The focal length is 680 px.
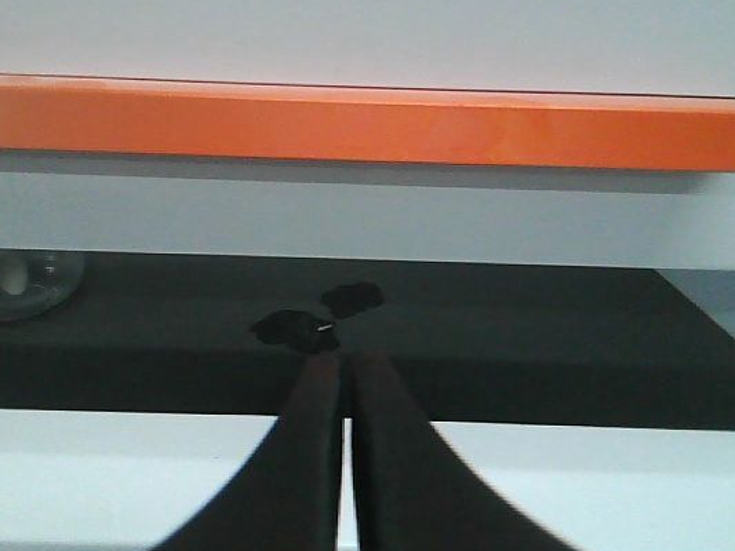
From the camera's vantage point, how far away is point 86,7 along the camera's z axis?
21.6 cm

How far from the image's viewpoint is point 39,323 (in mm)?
384

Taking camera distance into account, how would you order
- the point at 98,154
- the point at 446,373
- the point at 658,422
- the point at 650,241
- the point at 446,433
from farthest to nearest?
1. the point at 446,373
2. the point at 658,422
3. the point at 446,433
4. the point at 650,241
5. the point at 98,154

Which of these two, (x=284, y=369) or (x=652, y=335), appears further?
(x=652, y=335)

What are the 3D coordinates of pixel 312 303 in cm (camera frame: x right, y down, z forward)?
(-3.5, 1.8, 42.7)

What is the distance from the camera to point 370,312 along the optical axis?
0.422 metres

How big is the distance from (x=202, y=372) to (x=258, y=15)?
192mm

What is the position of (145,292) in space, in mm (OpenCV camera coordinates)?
(-140, 11, 428)

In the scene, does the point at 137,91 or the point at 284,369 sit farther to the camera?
the point at 284,369

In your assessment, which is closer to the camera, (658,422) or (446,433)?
(446,433)

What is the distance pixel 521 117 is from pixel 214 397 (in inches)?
7.81

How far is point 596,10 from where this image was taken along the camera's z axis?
22.1 cm

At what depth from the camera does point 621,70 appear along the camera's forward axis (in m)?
0.229

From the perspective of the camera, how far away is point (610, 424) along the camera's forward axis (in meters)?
0.327

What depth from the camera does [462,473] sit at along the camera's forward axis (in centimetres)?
8.0

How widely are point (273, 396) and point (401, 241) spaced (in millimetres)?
123

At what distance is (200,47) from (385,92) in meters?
0.064

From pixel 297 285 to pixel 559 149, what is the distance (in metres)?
0.263

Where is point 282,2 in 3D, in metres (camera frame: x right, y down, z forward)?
(-0.028, -0.089, 0.217)

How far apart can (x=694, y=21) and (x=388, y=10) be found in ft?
0.327

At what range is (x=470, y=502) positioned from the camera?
0.074m

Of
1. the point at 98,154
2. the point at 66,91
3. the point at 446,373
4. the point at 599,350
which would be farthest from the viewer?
the point at 599,350

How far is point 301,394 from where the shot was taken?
0.333 ft
